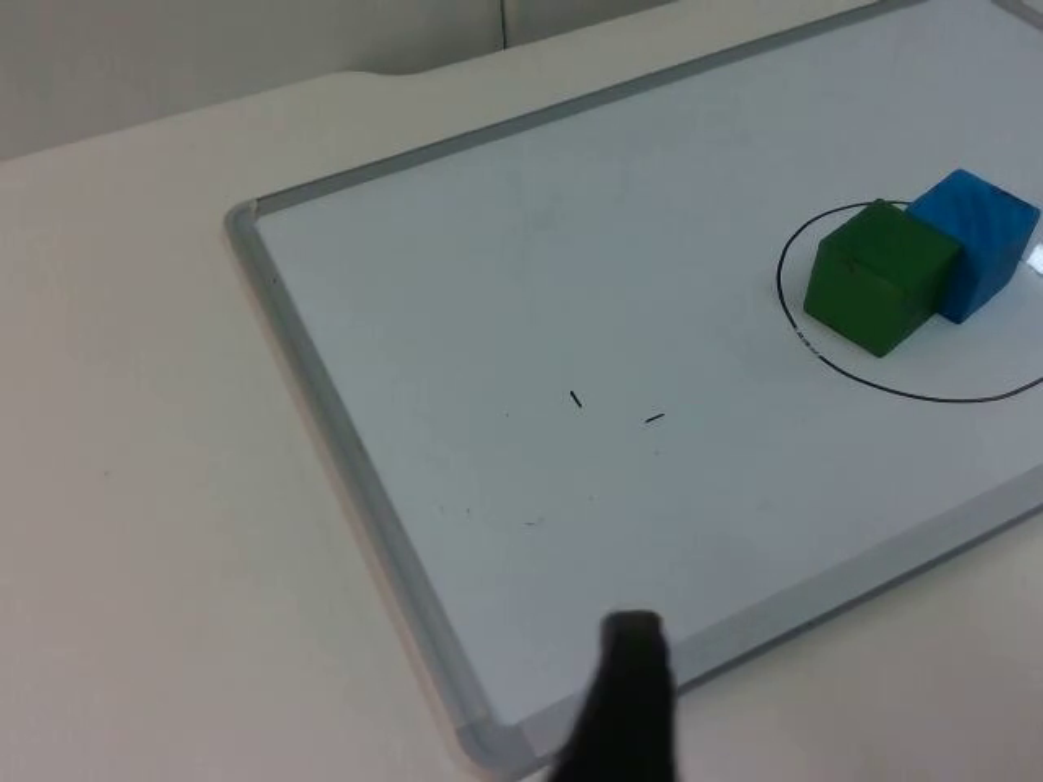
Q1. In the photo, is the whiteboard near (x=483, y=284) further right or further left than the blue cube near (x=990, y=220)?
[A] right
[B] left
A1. B

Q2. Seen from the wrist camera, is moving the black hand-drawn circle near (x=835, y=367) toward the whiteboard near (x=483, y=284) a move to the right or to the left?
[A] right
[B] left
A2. B

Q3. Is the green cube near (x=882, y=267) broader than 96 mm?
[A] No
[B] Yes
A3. A

